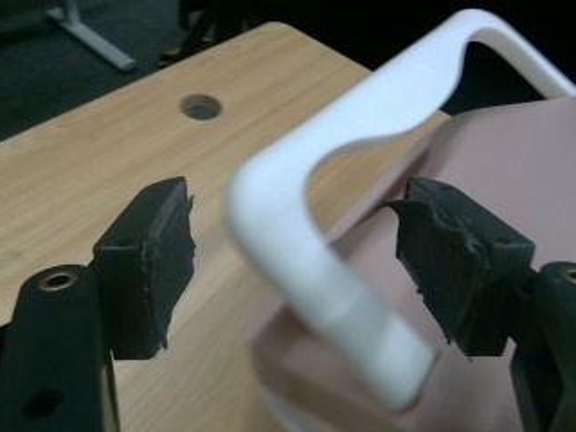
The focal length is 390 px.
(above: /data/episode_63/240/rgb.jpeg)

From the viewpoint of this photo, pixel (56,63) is 1.434 m away.
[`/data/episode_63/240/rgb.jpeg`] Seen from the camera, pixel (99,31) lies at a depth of 1.633 m.
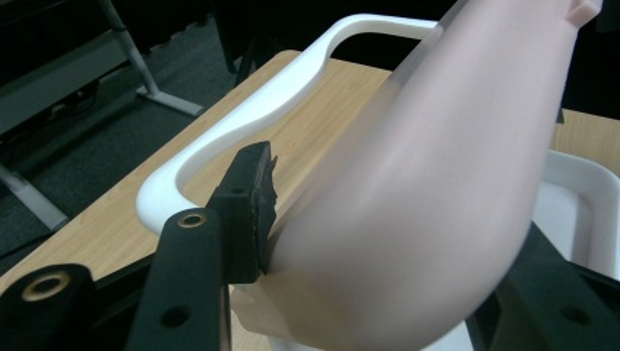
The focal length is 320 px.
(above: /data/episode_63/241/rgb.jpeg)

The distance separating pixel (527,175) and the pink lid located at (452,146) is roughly 0.018 m.
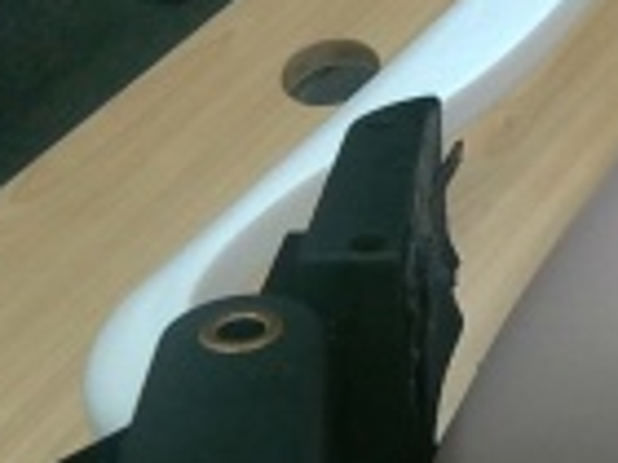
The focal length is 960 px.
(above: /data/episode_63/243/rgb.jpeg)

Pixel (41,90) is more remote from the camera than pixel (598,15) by 1.096 m.
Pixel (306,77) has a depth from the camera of 0.487 m.
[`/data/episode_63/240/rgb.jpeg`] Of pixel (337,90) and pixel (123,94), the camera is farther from pixel (337,90).
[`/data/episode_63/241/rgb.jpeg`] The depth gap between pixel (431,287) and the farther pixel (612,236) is 0.124 m.
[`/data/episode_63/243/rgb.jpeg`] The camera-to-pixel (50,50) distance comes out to 1.627 m.
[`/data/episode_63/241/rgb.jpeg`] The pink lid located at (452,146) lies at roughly 0.072 m from the camera.
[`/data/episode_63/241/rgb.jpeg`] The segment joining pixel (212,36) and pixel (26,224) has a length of 1.650 m.
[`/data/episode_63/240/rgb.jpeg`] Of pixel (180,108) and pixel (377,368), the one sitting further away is pixel (180,108).
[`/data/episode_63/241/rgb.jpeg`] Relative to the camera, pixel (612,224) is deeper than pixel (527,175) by 0.121 m.
